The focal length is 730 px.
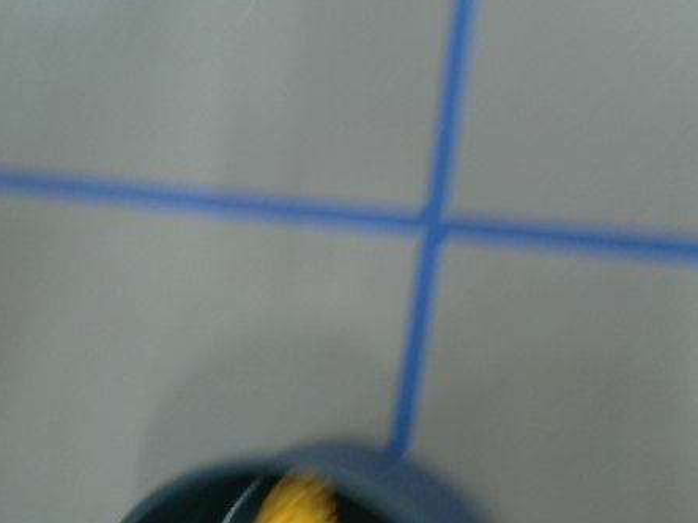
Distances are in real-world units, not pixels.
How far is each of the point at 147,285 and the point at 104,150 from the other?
0.08m

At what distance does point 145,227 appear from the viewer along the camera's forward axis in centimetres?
39.5

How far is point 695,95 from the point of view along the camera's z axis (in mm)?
307

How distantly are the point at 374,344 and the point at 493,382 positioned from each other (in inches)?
2.34

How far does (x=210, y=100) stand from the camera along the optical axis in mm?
387

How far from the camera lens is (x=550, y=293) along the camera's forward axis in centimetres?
32.1

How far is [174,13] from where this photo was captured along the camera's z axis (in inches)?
15.70

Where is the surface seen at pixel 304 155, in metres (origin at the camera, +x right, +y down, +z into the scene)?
(-0.022, -0.053, 0.367)

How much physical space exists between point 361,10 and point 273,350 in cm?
17.4

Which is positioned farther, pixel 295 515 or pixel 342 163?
pixel 342 163

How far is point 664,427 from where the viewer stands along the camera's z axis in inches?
11.87

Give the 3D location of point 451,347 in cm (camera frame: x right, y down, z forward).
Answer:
(4.8, 4.0, 33.4)

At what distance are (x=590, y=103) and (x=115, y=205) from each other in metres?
0.25

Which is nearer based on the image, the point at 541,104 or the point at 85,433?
the point at 541,104

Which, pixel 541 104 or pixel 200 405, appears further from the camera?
pixel 200 405

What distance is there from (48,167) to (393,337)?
22.4 cm

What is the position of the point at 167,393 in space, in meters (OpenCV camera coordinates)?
(-0.095, 0.069, 0.383)

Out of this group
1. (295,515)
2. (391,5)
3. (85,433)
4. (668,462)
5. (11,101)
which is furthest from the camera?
(11,101)

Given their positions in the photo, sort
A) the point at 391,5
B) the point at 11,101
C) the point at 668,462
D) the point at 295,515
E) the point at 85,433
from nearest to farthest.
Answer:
the point at 668,462 < the point at 295,515 < the point at 391,5 < the point at 85,433 < the point at 11,101

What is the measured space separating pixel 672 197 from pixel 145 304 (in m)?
0.27

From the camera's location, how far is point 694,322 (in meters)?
0.30

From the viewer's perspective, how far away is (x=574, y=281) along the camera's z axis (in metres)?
0.32

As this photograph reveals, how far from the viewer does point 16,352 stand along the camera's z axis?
0.42 meters
